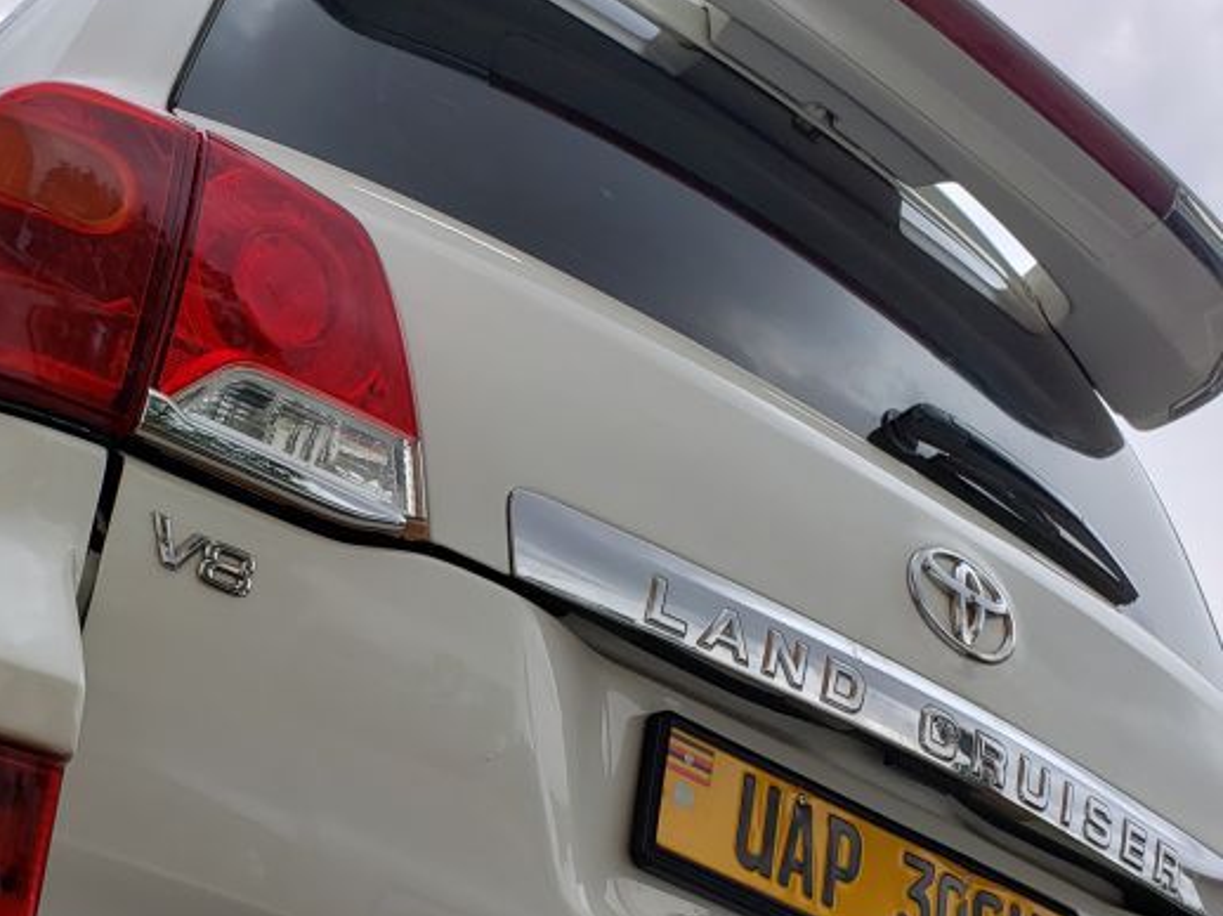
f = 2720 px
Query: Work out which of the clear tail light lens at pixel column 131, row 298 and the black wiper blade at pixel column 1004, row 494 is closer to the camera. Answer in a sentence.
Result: In this photo, of the clear tail light lens at pixel column 131, row 298 and the black wiper blade at pixel column 1004, row 494, the one closer to the camera is the clear tail light lens.
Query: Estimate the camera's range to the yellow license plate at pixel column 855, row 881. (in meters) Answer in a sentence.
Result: In this image, the depth of the yellow license plate at pixel column 855, row 881 is roughly 2.491 meters.
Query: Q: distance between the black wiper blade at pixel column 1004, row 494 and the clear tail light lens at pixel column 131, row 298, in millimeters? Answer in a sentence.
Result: The direct distance between the black wiper blade at pixel column 1004, row 494 and the clear tail light lens at pixel column 131, row 298 works out to 1069 millimeters.
